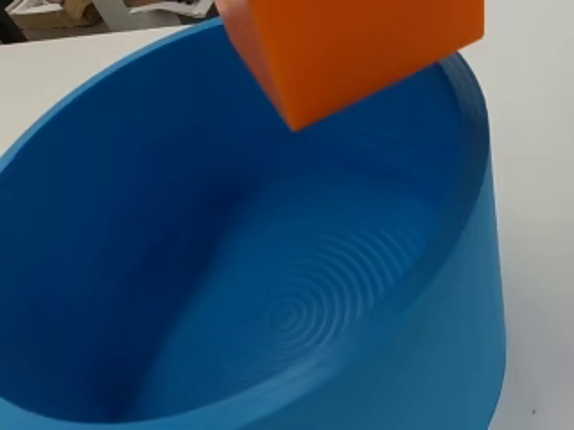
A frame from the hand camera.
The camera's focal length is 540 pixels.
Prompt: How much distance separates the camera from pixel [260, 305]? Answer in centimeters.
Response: about 23.4 cm

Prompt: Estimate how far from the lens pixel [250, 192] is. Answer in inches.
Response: about 10.6 in

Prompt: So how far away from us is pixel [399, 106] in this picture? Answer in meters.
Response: about 0.193 m

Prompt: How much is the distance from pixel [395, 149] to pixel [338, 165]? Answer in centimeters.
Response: about 4.0 cm

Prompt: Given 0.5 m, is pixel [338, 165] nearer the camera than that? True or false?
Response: true

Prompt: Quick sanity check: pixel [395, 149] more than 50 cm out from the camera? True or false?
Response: false

